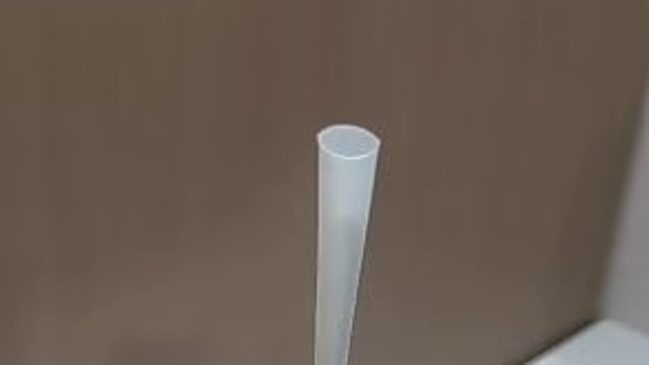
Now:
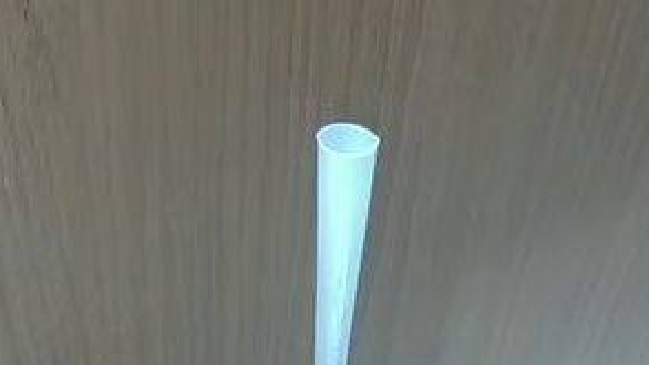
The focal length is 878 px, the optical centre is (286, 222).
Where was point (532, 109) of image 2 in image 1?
[34, 148]
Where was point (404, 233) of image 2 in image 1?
out of view
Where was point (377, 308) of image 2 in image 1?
out of view
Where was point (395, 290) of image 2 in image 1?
out of view
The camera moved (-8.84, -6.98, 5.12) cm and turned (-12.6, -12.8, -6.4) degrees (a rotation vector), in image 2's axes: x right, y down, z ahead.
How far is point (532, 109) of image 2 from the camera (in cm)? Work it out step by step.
Same point in image 1: (34, 148)
Lens distortion: small
Without the rotation = (34, 148) rotated by (12.6, 12.8, 6.4) degrees = (251, -65)
Disparity in x = 251 − 532 = -281 px
Pixels from centre = 251 − 286 = -35 px
Depth = (focal length × move right − pixels from centre × move ahead) ÷ disparity = (878 × (-8.84) − (-35) × 5.12) ÷ (-281) = (-7761.52 − (-179.2)) ÷ (-281) = -7582.32 ÷ (-281) = 27.0 cm
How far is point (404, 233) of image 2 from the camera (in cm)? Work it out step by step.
Same point in image 1: out of view, so can't triangulate
Depth ≈ 26.8 cm
